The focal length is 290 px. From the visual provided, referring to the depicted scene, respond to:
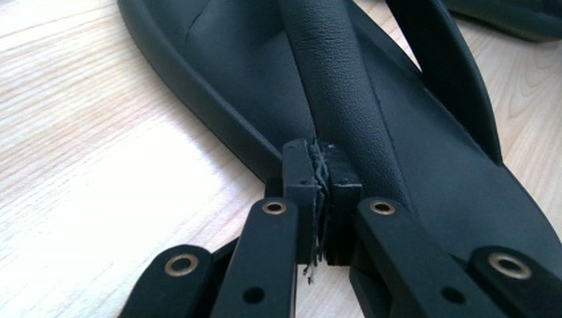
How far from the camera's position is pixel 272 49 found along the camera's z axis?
14.7cm

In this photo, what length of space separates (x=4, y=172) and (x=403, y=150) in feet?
0.592

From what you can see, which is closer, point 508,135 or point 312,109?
point 312,109

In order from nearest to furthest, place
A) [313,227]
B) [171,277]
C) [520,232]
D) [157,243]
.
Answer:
[171,277] < [313,227] < [157,243] < [520,232]

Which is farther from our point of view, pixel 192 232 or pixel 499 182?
pixel 499 182

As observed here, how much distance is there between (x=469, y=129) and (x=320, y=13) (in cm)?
14.3

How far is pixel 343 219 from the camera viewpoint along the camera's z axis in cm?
7.9

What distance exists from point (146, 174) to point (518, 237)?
201 millimetres

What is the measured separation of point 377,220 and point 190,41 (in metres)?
0.107

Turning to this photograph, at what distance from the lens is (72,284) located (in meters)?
0.101

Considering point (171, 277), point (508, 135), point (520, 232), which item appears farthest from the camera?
point (508, 135)

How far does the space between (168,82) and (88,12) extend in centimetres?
5.7

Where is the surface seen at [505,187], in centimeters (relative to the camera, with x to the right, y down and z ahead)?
(13.7, 1.7, 17.4)

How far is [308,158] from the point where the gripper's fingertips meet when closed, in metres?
0.026

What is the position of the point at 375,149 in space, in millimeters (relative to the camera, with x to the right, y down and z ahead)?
(30, -3, 91)

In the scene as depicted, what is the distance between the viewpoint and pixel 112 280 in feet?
0.344

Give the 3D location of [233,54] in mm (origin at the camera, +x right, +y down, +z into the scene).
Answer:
(-22, -49, 134)

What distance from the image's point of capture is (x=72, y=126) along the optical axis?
0.390 feet

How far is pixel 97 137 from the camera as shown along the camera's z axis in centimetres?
12.0

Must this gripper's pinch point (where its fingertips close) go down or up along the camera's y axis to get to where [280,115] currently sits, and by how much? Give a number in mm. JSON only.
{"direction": "up", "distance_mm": 27}

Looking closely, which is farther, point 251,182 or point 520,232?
point 520,232

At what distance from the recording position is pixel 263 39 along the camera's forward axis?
0.481ft

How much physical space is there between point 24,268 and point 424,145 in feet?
0.625

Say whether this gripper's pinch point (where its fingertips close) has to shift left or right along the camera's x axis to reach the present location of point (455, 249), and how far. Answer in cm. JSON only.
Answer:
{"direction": "right", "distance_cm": 7.9}

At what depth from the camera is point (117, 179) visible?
4.61 inches

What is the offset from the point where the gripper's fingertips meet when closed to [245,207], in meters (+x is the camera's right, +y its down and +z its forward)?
(-0.025, 0.014, 0.015)

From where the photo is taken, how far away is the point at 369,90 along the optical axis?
8.9cm
